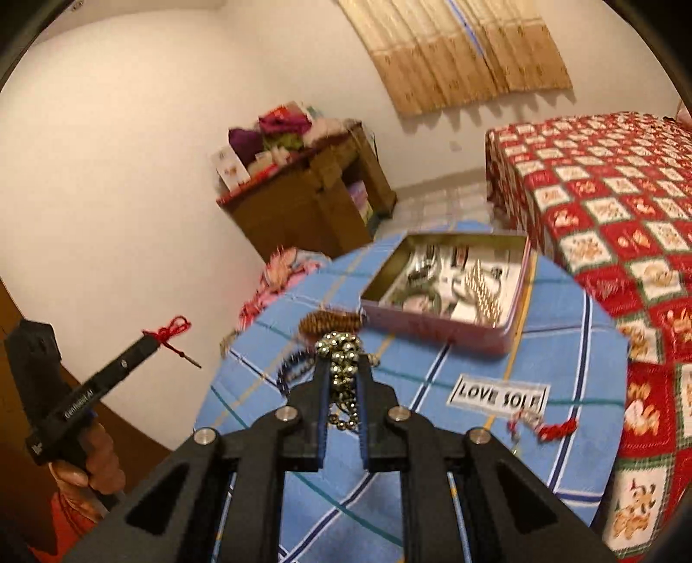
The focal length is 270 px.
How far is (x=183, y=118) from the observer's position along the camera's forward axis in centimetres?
112.2

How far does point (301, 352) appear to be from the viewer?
38.6 cm

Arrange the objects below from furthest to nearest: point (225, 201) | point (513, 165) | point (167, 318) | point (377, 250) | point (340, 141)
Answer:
point (340, 141), point (225, 201), point (167, 318), point (513, 165), point (377, 250)

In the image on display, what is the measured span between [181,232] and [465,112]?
82.82 inches

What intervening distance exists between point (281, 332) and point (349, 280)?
15.0cm

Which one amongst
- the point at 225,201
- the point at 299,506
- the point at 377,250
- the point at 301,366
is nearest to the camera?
the point at 299,506

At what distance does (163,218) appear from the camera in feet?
3.52

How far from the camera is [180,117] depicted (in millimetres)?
1106

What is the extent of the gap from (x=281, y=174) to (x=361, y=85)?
4.111ft

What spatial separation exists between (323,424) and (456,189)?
2.27 m

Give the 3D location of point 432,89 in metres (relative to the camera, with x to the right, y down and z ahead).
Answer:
(0.699, -1.514, 1.424)

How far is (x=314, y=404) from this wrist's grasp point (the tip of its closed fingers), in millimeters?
45

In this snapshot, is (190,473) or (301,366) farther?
(301,366)

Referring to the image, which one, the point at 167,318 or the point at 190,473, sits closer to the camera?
the point at 190,473

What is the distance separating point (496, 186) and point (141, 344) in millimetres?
1548

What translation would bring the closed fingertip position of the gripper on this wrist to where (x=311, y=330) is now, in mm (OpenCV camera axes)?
(-41, 15, 261)

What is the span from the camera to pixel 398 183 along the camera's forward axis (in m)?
2.17

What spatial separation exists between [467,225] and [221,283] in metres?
1.27

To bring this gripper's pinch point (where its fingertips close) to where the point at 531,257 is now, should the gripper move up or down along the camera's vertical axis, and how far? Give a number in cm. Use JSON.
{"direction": "up", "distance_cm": 8.9}

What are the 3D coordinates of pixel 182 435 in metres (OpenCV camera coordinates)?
(-0.763, 0.685, 1.004)

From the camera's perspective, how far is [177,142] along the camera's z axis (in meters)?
1.11

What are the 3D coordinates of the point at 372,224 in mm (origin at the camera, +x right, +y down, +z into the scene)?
(260, -528, 1929)

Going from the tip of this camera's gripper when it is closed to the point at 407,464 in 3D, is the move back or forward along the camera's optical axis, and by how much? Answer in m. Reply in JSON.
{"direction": "back", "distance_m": 0.072}

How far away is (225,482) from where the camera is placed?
5.6 cm

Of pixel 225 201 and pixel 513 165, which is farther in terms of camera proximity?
pixel 225 201

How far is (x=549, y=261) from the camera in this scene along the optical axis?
0.27 meters

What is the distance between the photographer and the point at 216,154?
1.18 metres
